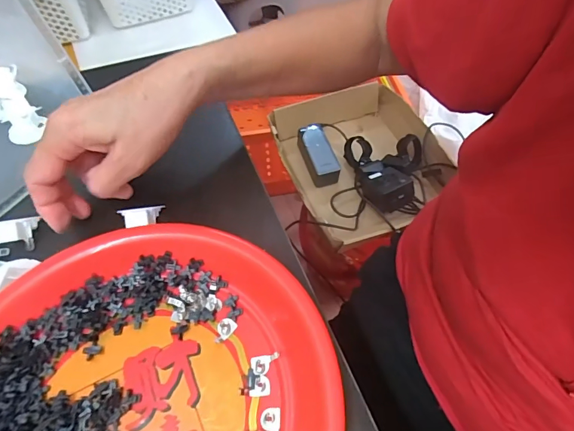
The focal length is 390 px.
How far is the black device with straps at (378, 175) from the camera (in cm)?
80.5
